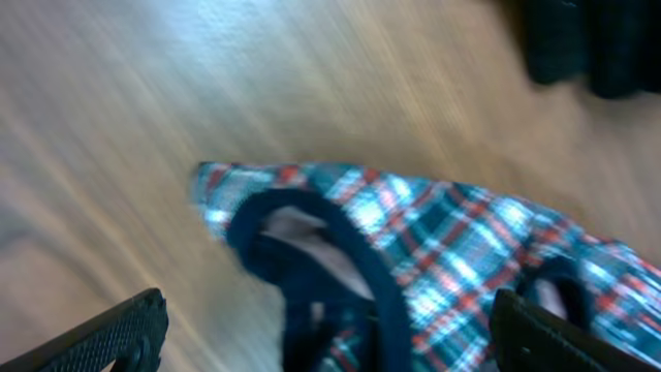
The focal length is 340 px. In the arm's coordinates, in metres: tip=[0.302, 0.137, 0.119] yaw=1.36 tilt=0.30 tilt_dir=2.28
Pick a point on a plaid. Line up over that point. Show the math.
Plaid: at (455, 236)
Spot straight below the gripper: (297, 207)
Offset right in the picture ≈ 0.099 m
Offset up in the picture ≈ -0.022 m
Picture right, in the arm's axes = (cos(yaw), sin(yaw)) = (cos(1.36), sin(1.36)) = (0.209, 0.978)
Picture up, in the arm's axes = (-sin(yaw), cos(yaw)) = (-0.978, 0.209)
Move = offset right × picture right + offset up × picture up = 0.099 × (0.209, 0.978) + (-0.022) × (-0.978, 0.209) = (0.042, 0.092) m
New position = tip + move = (0.302, 0.137) + (0.042, 0.092) = (0.344, 0.229) m
Length of the move = √(0.042² + 0.092²) = 0.101 m
Lined up already (within 0.02 m)? 0.101 ≥ 0.02, so no
